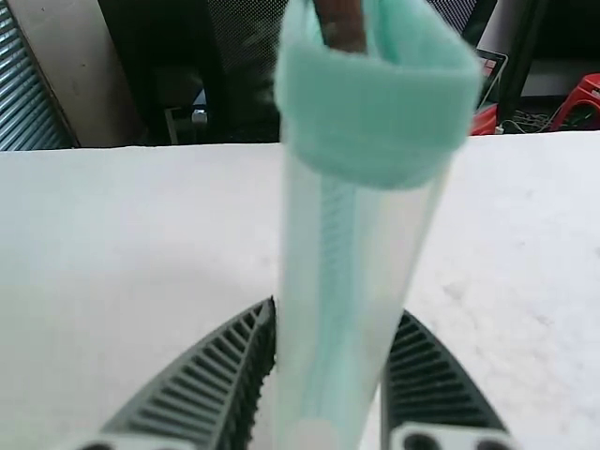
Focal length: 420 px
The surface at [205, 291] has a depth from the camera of 12 in.
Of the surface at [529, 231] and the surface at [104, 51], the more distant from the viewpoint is the surface at [104, 51].
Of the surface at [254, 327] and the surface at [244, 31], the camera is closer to the surface at [254, 327].
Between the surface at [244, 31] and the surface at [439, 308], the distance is 21 in.
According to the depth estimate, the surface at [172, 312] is 11 in from the camera.
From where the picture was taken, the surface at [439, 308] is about 11 in away.
